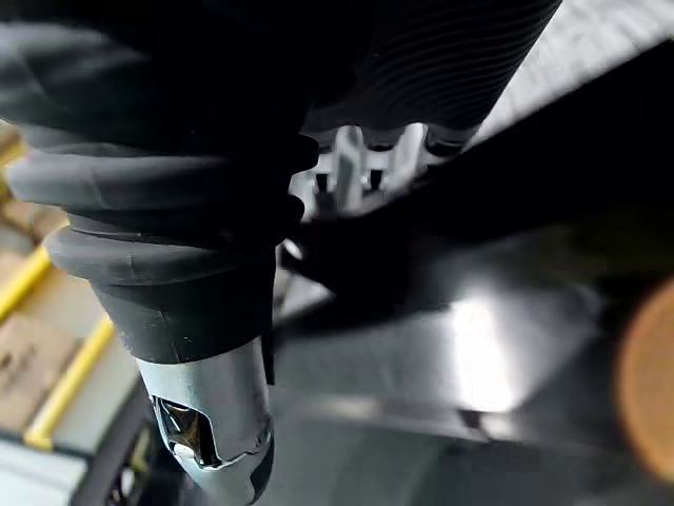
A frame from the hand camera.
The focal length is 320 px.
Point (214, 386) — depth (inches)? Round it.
Around 6 inches.
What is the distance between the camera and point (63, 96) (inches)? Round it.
Point (63, 96) sits about 4 inches away.
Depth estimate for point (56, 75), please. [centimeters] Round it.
I'd estimate 11 centimeters.
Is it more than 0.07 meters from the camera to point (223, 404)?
Yep.
